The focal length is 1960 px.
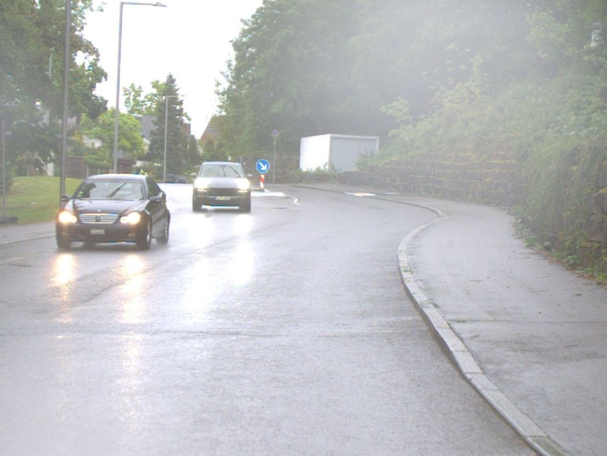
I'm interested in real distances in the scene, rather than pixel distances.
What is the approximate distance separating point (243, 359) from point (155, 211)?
2117 cm

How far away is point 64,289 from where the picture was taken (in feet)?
79.5

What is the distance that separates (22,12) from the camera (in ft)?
131

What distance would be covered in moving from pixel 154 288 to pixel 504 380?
10883 millimetres

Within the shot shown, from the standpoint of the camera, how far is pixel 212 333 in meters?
18.0

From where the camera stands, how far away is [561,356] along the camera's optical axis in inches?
604

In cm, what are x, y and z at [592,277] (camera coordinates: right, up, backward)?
(379, -65, -2594)

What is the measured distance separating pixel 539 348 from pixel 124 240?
69.4ft

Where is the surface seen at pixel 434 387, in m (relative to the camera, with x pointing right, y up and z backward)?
(0.92, -1.11, -13.91)

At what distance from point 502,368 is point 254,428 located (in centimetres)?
354

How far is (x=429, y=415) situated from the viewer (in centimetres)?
1241

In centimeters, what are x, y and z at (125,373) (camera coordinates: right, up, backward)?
(-131, -106, -1434)

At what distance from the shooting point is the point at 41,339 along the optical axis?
56.3 feet

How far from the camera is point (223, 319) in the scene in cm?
1936

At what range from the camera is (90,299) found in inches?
867

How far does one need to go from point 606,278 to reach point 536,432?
14169 mm

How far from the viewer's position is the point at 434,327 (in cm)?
1876
